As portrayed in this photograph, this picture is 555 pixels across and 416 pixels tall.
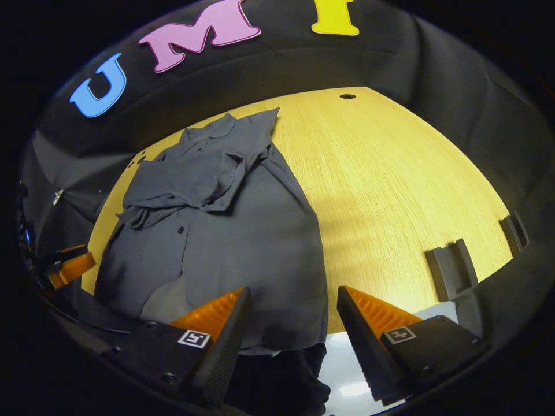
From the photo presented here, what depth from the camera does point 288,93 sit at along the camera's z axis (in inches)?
22.56

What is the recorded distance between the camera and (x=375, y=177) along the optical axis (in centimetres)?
25.2

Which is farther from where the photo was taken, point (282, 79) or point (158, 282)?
point (282, 79)

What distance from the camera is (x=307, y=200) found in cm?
26.0

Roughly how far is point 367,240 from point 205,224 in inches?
9.23

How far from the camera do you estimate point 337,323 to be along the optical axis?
152 mm

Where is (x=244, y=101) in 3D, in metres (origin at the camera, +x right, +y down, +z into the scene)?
(-0.129, -0.456, 0.585)

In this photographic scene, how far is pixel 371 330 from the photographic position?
0.068 metres

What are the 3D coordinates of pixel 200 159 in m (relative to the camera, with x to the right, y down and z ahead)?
(-0.185, -0.132, 0.407)

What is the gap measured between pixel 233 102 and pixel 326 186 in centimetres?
57.5

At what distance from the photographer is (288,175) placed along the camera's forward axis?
28.6cm

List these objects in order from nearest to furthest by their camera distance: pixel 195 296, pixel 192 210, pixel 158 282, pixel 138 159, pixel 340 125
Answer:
pixel 195 296 → pixel 158 282 → pixel 192 210 → pixel 340 125 → pixel 138 159

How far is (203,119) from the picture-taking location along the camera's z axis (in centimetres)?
63.6

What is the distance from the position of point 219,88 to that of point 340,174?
56.3 cm

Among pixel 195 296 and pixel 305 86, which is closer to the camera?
pixel 195 296

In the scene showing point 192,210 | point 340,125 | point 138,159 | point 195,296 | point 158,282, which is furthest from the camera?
point 138,159

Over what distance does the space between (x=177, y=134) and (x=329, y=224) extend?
28.77 inches

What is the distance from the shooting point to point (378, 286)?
16.3 centimetres

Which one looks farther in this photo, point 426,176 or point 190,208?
point 190,208

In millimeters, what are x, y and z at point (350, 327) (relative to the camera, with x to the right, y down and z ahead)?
(46, 89, 90)

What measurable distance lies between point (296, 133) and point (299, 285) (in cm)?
34.7

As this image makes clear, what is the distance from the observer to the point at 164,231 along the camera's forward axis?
11.65 inches

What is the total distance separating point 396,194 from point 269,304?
0.234 m
